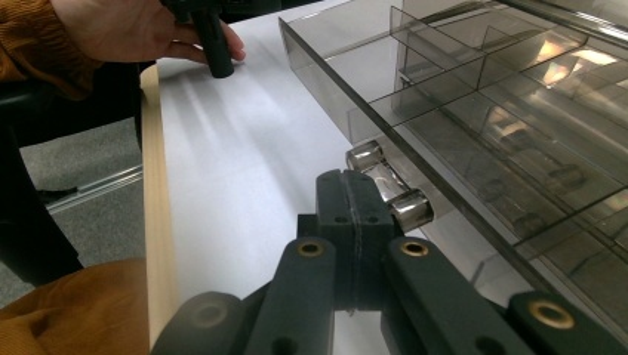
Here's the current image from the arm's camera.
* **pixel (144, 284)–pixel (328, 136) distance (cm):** 24.6
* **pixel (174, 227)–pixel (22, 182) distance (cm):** 24.4
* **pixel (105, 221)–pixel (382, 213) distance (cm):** 133.5
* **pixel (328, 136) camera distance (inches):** 9.7
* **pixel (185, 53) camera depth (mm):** 331
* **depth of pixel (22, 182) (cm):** 32.8
